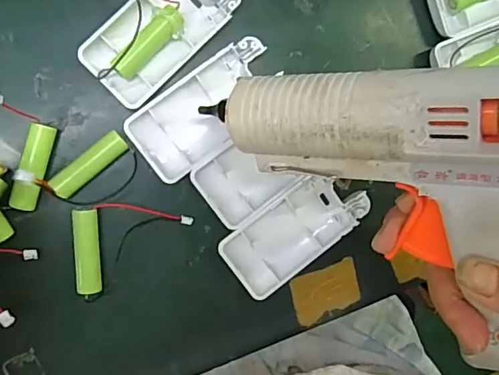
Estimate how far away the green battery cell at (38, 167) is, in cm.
28.4
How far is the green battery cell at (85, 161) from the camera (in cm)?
28.9
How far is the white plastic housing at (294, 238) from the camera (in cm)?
31.4
